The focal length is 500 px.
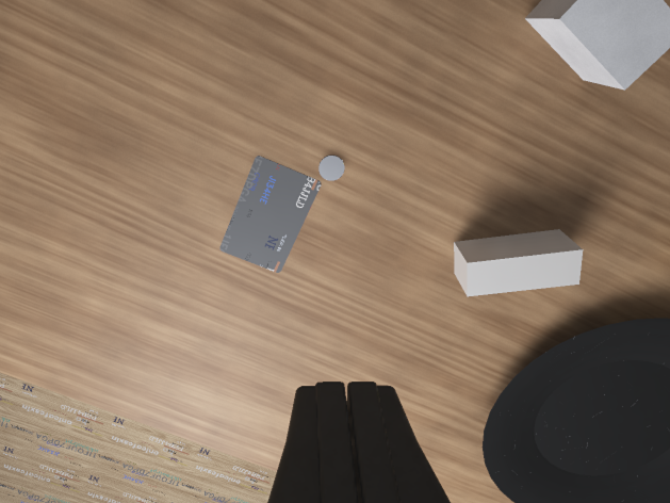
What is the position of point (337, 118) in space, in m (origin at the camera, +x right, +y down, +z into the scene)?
(0.001, -0.096, 0.362)

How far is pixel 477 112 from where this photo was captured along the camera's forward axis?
0.365 m

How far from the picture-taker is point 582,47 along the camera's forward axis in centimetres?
30.6

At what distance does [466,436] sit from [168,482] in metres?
1.505

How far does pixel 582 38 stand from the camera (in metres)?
0.300

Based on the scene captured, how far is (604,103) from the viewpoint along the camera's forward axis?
36.7cm

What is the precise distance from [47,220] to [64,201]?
2.3 cm

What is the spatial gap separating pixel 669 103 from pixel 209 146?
32.8cm

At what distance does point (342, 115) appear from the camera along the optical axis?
0.361 meters

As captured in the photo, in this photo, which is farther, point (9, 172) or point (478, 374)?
point (478, 374)

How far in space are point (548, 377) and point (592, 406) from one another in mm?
65

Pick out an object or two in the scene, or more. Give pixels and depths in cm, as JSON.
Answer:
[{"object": "plate", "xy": [622, 418], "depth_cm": 49.0}, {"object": "block", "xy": [517, 262], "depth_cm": 37.6}, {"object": "coin", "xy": [331, 167], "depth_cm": 37.5}, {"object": "card", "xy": [270, 214], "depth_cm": 39.0}]

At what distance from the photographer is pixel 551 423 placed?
0.490 m

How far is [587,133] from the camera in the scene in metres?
0.376

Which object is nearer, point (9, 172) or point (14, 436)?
point (9, 172)

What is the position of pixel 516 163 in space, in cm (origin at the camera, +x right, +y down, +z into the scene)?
(13.4, -6.5, 38.3)

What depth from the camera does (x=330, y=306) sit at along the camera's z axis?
429 mm
